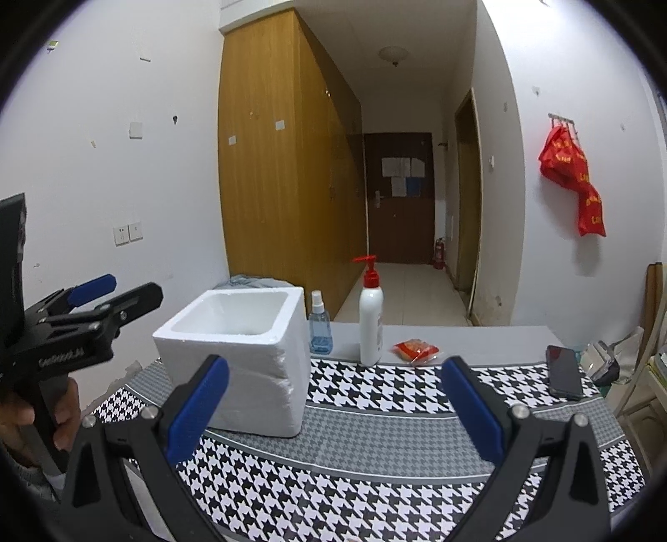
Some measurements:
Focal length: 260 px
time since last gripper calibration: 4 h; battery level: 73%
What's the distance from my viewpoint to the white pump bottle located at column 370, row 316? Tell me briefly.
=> 42 cm or so.
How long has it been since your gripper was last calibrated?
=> My gripper was last calibrated 4 hours ago.
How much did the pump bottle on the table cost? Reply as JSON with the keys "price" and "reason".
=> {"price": null, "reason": "I can't tell what the pump bottle cost from the photo."}
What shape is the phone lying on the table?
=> A flat rectangle with rounded corners.
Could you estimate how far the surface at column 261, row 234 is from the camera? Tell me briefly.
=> That's 157 cm.
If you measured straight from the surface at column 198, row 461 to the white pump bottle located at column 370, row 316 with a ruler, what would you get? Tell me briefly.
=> It comes to 35 cm.
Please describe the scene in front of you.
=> I see a table with a patterned cloth, holding a white foam container, a couple of bottles, a small red packet and a dark phone. Behind it are a tall wooden cabinet and a hallway leading to a dark door, with red bags hanging on the right-hand wall. Gripper jaws with blue pads are in the foreground, and a hand is holding another gripper on the left.
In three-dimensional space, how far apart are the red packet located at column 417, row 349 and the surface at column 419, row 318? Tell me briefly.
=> Estimated: 186 cm.
